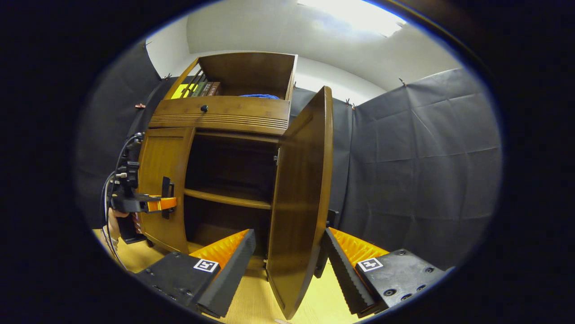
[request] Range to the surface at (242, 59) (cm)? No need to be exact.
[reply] 68 cm
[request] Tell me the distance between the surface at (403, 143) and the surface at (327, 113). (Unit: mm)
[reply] 1121 mm
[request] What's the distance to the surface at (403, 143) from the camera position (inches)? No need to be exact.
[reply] 34 in
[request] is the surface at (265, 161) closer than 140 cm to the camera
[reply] Yes
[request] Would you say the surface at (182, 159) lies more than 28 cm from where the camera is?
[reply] Yes
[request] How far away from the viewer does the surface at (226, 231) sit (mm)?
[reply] 771 mm
